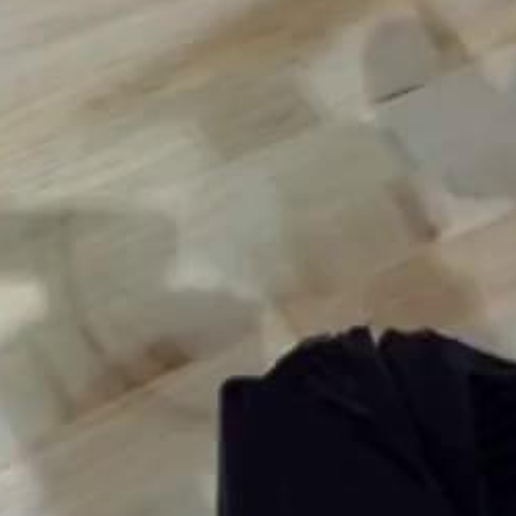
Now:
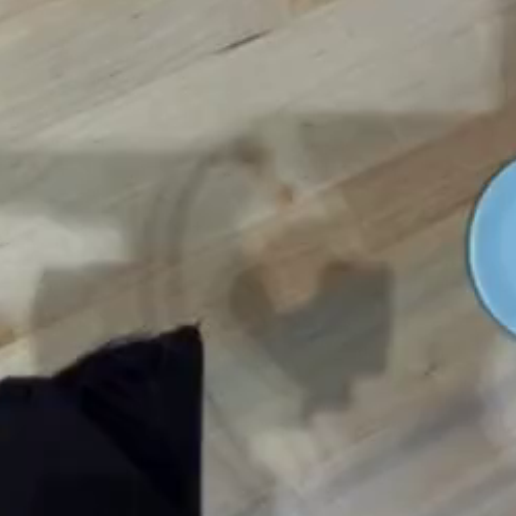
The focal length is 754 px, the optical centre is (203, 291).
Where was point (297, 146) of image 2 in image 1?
[442, 189]
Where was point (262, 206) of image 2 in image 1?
[409, 244]
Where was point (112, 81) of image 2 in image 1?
[284, 123]
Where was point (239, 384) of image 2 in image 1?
hidden
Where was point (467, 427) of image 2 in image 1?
out of view
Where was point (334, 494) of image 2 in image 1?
out of view
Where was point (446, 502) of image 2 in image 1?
out of view
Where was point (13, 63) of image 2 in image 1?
[197, 102]
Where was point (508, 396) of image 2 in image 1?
out of view
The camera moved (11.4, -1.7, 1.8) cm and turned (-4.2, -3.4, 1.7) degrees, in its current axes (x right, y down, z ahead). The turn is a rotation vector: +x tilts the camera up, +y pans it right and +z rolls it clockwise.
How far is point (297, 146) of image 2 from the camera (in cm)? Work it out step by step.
Same point in image 1: (442, 189)
Lens distortion: small
With the camera's turn undone = (442, 189) rotated by (4.2, 3.4, -1.7) degrees = (492, 121)
Shift in x = 492 - 297 = 195 px
Pixels from centre = 492 - 203 = 289 px
Depth = (focal length * move right - pixels from centre * move ahead) / shift = (754 * 11.4 - 289 * 1.8) / 195 = (8595.6 - 520.2) / 195 = 8075.4 / 195 = 41.4 cm
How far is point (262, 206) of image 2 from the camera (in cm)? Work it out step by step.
Same point in image 1: (409, 244)
Lens distortion: small
With the camera's turn undone = (409, 244) rotated by (4.2, 3.4, -1.7) degrees = (457, 180)
Shift in x = 457 - 262 = 195 px
Pixels from centre = 457 - 203 = 254 px
Depth = (focal length * move right - pixels from centre * move ahead) / shift = (754 * 11.4 - 254 * 1.8) / 195 = (8595.6 - 457.2) / 195 = 8138.4 / 195 = 41.7 cm
